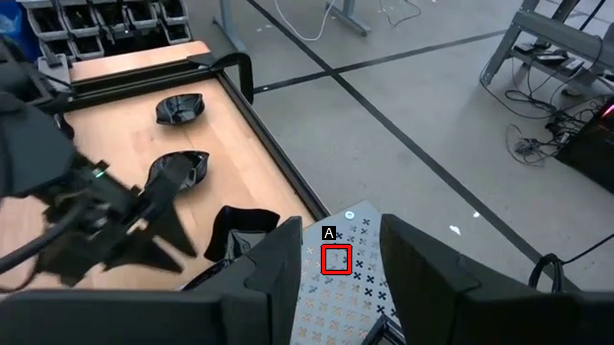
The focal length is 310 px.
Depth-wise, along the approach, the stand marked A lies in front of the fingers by 13.5 centimeters.
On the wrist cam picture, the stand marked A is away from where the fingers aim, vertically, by 11.2 centimeters down.
